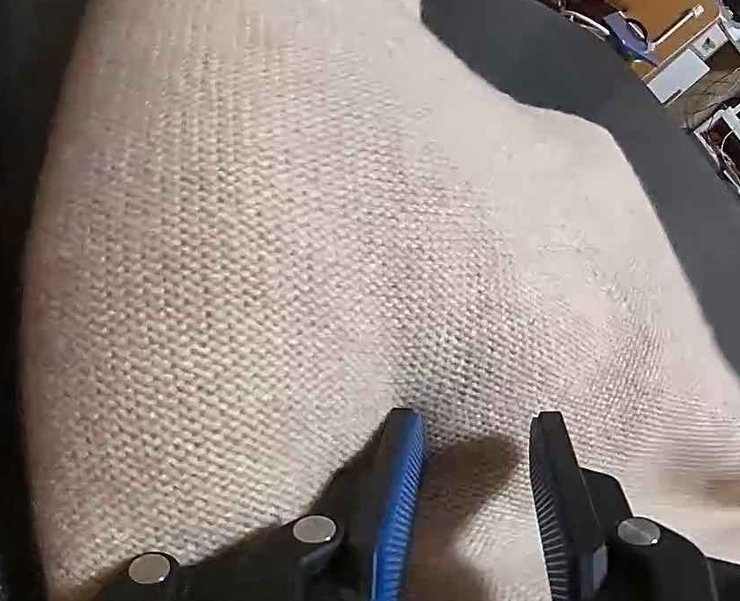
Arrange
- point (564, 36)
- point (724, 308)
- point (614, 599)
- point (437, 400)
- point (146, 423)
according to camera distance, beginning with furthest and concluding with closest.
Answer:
point (564, 36) > point (724, 308) > point (437, 400) > point (146, 423) > point (614, 599)

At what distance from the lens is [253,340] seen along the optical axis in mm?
98

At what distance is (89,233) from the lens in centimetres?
9.7

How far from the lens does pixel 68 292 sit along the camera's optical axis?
0.307 ft

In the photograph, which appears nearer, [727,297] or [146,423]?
[146,423]

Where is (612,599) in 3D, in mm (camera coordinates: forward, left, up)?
(64, -32, -43)

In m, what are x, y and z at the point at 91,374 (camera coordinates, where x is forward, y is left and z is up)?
(0.088, 0.050, -0.013)

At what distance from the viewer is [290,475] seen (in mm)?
95

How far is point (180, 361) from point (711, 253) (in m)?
0.512

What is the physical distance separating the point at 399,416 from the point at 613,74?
68.0cm

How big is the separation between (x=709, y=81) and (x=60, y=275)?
293.4 centimetres

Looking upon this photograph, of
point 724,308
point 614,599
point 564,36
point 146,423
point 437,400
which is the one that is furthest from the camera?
point 564,36

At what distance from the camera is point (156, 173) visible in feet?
0.333

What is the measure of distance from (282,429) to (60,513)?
0.045 metres

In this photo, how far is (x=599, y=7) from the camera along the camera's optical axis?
1.256m

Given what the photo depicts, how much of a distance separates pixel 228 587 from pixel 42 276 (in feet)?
0.227

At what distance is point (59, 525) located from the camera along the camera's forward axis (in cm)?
8.0

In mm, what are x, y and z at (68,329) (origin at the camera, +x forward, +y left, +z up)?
(91, 57, -6)

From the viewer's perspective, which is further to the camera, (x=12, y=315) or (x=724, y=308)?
(x=724, y=308)

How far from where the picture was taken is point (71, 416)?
8.6 centimetres

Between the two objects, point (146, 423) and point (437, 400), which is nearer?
point (146, 423)

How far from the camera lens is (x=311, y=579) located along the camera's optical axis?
0.239ft

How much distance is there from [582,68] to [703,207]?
0.213 m
